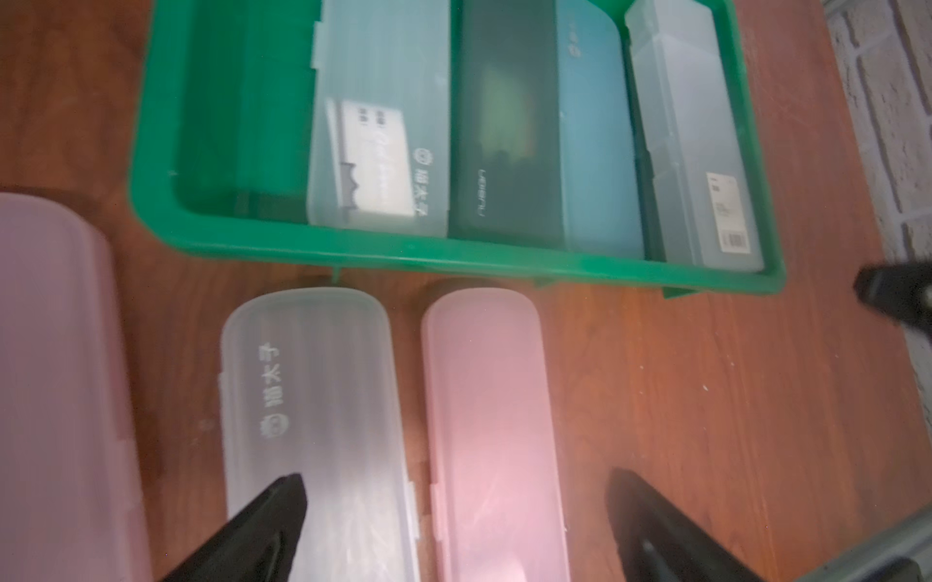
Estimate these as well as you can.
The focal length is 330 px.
To line up with the pink pencil case at (490, 423), the gripper must shift right.
The lateral shift required before the jaws line up with the green storage box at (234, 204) is 11.1 centimeters to the left.
The approach depth from the fingertips to the pink pencil case at (490, 423) is about 7.4 centimeters.
Along where the gripper points, the separation between its tips and the green storage box is 10.2 centimeters.
